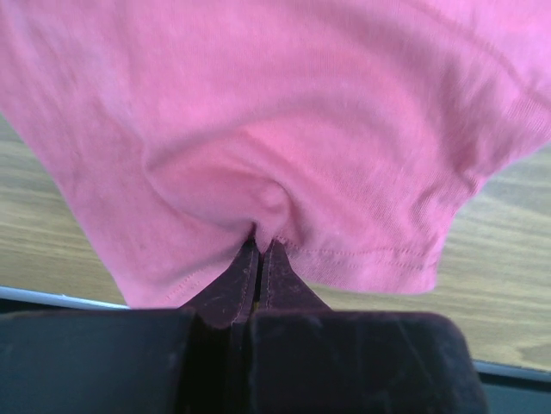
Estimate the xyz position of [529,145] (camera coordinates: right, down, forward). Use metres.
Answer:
(0.097, -0.026, 0.128)

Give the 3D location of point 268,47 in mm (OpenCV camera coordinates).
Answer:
(-3, -57, 116)

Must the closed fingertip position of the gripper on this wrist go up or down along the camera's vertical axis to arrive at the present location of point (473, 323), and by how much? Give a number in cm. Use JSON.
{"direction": "down", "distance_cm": 4.7}

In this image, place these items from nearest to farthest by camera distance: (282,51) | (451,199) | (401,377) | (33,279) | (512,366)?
(401,377)
(282,51)
(451,199)
(33,279)
(512,366)

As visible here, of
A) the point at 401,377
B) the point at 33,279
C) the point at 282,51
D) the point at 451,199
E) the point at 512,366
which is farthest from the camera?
the point at 512,366

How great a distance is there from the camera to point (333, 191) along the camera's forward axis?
0.139 meters

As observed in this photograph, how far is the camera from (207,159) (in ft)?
0.429

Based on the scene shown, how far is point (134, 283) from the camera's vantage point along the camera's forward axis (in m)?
0.159

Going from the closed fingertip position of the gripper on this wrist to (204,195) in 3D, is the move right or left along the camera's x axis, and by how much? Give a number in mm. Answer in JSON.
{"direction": "left", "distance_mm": 23}

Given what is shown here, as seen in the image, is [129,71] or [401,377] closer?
[401,377]

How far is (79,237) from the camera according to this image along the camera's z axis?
156 millimetres

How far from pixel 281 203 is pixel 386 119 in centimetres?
5.2

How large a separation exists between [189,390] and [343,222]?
11.3 cm

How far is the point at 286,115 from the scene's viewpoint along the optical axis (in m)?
0.127

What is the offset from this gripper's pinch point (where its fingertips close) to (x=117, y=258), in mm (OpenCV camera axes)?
(-68, 5, 5)

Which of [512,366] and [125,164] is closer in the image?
[125,164]

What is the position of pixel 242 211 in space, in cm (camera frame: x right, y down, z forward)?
(-1.4, 0.0, 13.6)

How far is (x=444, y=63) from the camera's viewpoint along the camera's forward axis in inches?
4.56

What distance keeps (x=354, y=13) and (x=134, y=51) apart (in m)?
0.075

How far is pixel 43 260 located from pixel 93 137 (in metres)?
0.075

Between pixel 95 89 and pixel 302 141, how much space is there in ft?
0.258

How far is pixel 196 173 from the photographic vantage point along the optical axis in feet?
0.431

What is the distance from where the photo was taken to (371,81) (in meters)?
0.120

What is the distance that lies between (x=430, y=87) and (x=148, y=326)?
4.92 inches

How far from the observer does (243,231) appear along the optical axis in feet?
0.467

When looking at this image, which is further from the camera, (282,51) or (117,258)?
(117,258)

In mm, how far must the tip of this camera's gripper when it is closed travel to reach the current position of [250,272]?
45
